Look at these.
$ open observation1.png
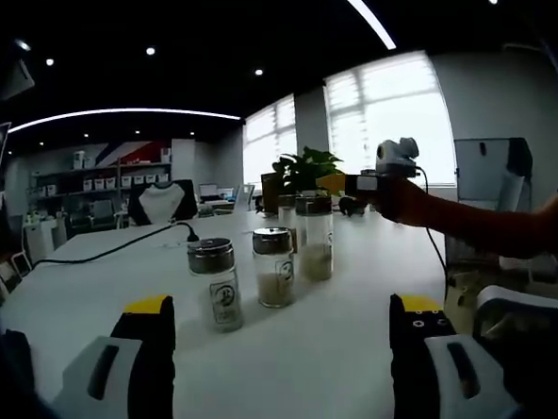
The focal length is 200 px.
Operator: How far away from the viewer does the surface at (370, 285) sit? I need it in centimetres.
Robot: 23.7
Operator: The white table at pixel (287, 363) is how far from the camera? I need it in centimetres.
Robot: 12.1
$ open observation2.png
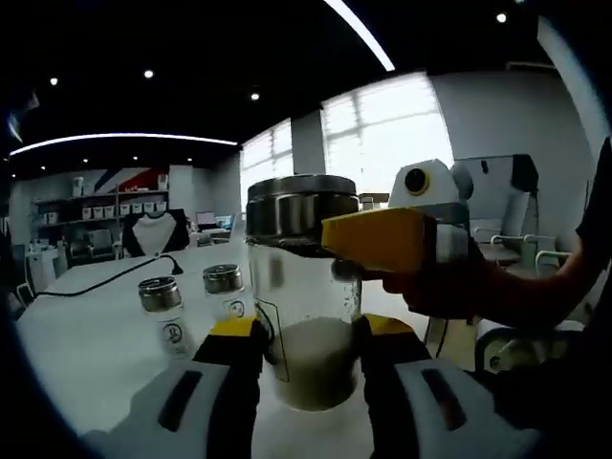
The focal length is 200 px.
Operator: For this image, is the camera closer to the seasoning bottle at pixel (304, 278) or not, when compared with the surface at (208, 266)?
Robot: yes
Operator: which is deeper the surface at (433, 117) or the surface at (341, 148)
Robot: surface at (341, 148)
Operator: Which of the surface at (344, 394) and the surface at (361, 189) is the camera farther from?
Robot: surface at (361, 189)
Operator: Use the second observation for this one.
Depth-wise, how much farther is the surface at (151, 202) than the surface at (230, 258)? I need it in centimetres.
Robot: 284.8
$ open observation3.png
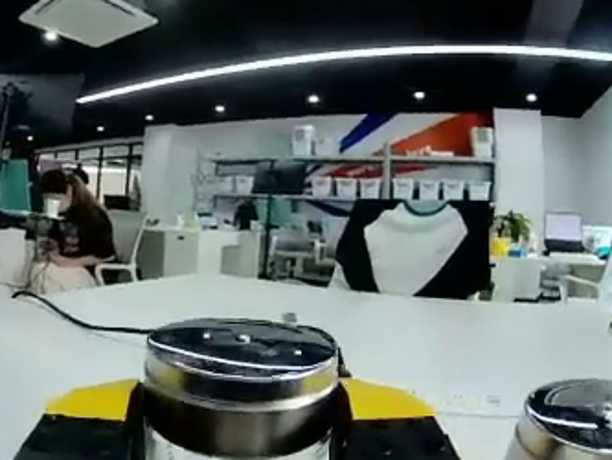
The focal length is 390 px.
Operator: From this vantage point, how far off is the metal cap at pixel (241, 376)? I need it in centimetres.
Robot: 8.6
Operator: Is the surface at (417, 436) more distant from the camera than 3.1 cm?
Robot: yes
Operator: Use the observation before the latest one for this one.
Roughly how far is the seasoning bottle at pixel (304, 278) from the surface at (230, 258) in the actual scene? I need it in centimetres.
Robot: 71.5
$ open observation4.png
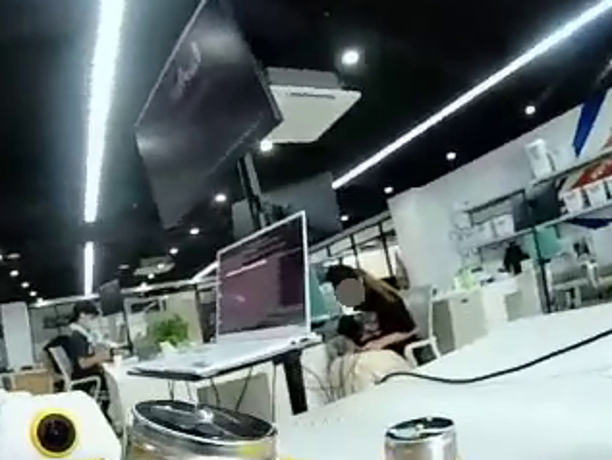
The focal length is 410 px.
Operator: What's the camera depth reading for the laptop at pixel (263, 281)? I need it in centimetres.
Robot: 86.8
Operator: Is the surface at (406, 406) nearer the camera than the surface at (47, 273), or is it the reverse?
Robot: surface at (406, 406)
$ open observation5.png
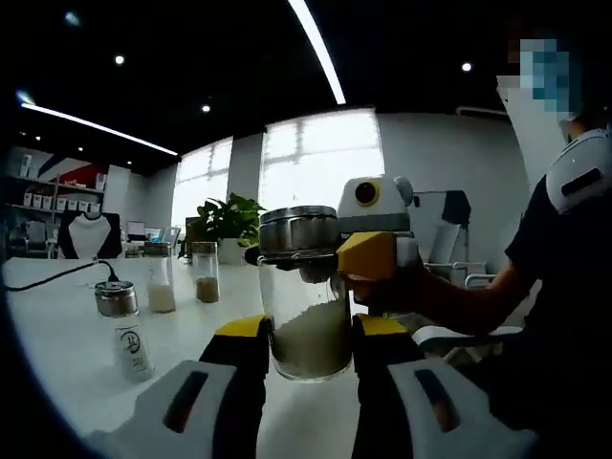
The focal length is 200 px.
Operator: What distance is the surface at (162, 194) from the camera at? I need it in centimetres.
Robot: 359.7
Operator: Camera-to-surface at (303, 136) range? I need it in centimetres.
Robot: 264.1
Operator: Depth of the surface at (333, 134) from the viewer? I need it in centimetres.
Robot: 250.0
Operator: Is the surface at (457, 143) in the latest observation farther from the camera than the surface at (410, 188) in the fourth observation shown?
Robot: no
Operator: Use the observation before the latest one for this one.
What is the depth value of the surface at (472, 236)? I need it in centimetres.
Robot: 528.1
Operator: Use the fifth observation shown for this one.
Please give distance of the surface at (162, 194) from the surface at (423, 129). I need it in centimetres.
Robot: 509.8
